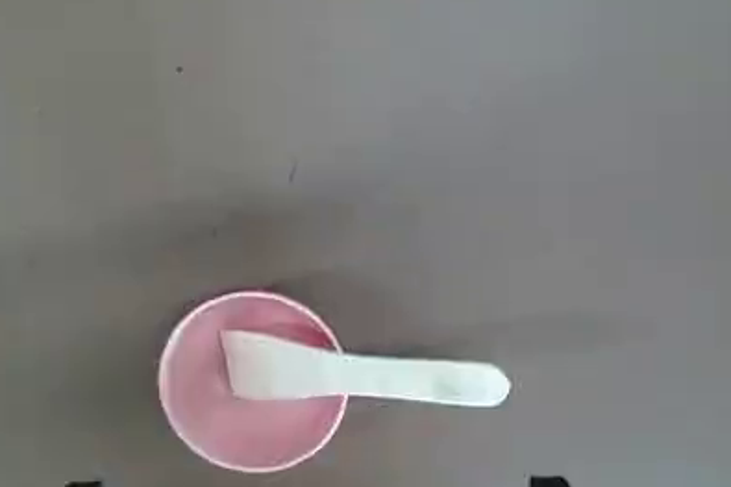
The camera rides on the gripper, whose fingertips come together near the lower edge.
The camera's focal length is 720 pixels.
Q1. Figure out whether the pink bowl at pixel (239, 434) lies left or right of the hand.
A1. Left.

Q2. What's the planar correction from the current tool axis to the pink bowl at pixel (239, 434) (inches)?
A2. Left 2.9 in; down 4.6 in.

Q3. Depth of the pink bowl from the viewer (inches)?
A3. 18.7 in.

